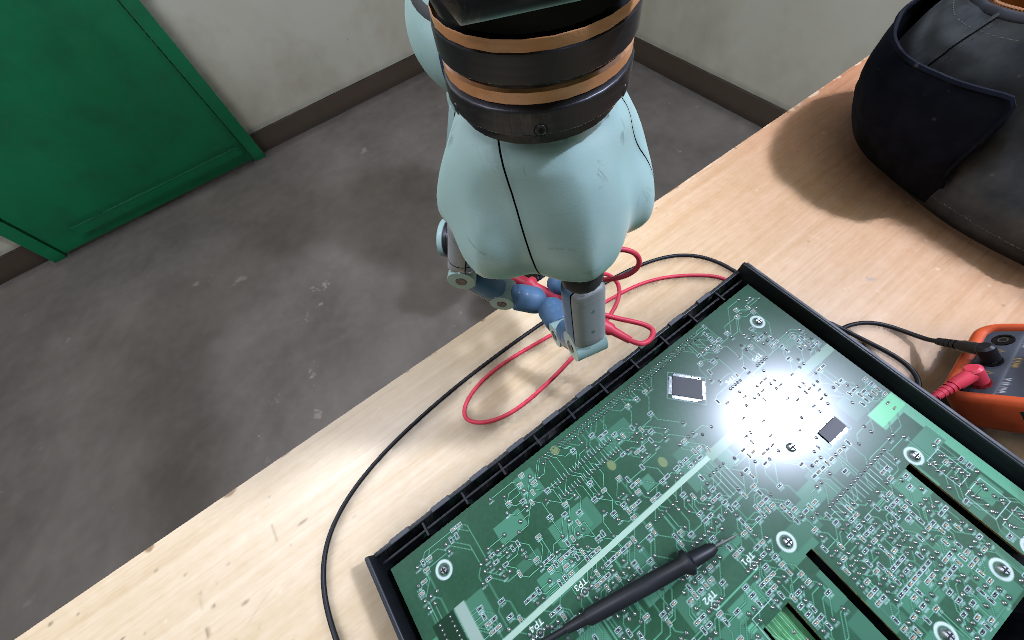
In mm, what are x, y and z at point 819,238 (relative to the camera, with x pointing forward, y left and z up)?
(340, -283, 75)

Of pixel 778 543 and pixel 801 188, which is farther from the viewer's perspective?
pixel 801 188

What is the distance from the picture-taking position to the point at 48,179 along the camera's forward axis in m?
1.383

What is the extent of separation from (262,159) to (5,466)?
140.5cm

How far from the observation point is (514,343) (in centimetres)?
32.0

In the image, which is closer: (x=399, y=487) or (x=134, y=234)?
(x=399, y=487)

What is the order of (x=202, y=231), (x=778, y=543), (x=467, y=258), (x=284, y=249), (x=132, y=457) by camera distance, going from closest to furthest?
1. (x=467, y=258)
2. (x=778, y=543)
3. (x=132, y=457)
4. (x=284, y=249)
5. (x=202, y=231)

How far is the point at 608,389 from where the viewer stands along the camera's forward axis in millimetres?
284

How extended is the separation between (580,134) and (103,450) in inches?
67.08

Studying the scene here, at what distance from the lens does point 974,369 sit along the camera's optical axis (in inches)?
9.36

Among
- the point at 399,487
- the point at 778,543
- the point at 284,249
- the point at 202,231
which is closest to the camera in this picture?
the point at 778,543

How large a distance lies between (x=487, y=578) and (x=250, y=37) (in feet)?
6.753

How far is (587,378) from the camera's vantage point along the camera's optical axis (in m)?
0.302

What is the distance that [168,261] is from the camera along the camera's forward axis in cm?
149.0

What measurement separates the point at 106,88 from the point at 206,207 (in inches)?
18.17

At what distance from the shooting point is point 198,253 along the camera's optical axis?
1493mm

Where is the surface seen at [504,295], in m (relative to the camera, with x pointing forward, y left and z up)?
(0.239, 0.005, 0.016)

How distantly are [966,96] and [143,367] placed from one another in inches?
75.09

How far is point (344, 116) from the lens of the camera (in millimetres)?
1827

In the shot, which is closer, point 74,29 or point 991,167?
point 991,167

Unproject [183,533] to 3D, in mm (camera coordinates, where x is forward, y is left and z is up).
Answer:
(280, 249, -162)

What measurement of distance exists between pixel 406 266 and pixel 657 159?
106.4cm

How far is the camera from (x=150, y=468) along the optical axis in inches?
43.16
